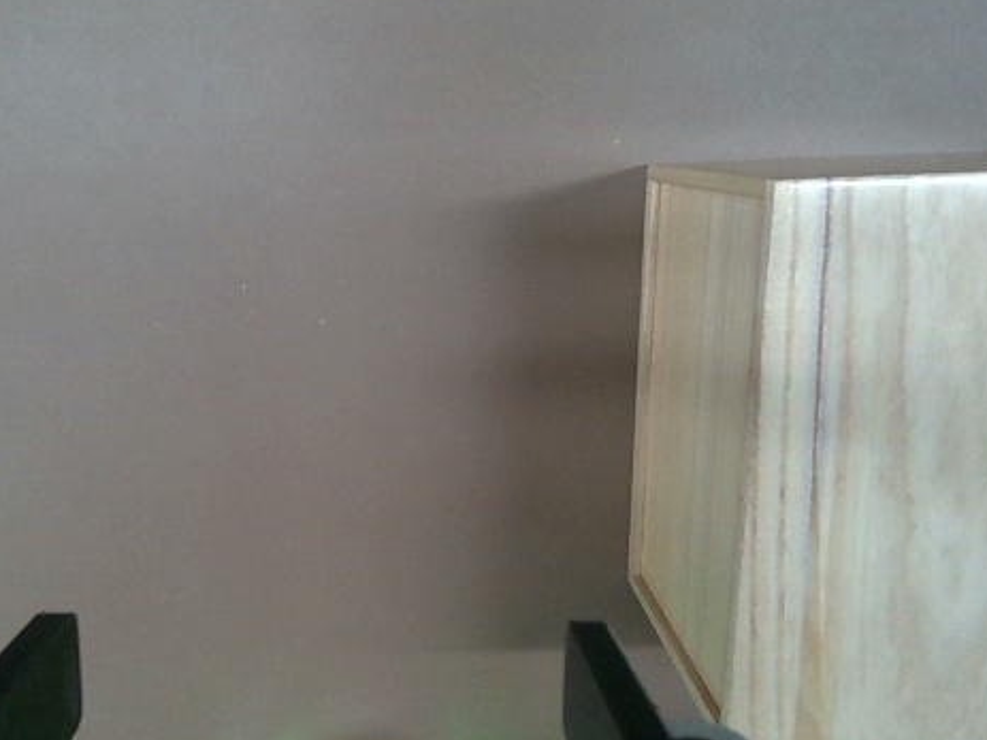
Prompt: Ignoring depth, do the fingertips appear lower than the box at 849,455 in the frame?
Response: yes

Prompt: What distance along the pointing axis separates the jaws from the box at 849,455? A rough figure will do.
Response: 0.28 m

